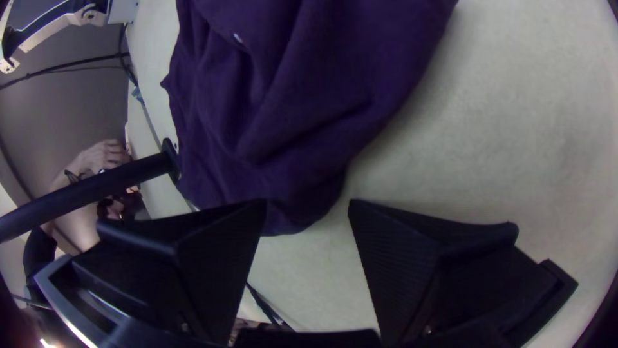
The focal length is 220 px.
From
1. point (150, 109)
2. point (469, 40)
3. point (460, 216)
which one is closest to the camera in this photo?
point (469, 40)

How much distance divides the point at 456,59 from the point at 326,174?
78mm

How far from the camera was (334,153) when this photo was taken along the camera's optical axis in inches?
3.70

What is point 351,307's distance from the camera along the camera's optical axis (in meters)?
0.14

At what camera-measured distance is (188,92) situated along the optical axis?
16.0cm

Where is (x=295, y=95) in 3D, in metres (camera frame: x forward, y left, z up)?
(0.083, 0.006, 0.020)

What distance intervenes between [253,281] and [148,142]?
0.28m

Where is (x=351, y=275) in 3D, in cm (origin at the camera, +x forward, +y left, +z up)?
(13.1, -2.9, -8.7)

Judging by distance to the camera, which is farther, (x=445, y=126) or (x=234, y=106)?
(x=234, y=106)

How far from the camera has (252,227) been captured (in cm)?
8.5

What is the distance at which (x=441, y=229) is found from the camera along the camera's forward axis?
0.05m

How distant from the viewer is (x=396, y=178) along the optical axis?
100 millimetres

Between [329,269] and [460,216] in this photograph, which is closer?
[460,216]

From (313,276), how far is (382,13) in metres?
0.17

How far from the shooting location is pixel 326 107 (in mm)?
86

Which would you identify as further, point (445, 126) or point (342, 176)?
point (342, 176)

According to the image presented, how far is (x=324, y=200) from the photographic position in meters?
0.11

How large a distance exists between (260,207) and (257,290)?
19.0 centimetres

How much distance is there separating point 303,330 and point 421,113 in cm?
26.3

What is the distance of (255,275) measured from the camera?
0.667ft

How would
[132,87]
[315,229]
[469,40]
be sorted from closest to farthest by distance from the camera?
1. [469,40]
2. [315,229]
3. [132,87]

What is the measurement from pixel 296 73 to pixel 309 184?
5.2cm

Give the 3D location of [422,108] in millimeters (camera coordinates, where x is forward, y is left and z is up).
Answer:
(86, -49, 17)
